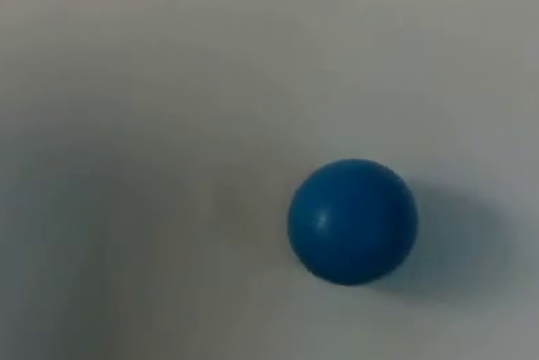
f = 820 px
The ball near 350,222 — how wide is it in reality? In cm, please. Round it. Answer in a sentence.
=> Width-wise, the ball near 350,222 comes in at 4 cm.
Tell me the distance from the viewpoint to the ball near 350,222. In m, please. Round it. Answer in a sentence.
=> The z-distance from the camera to the ball near 350,222 is 0.27 m.
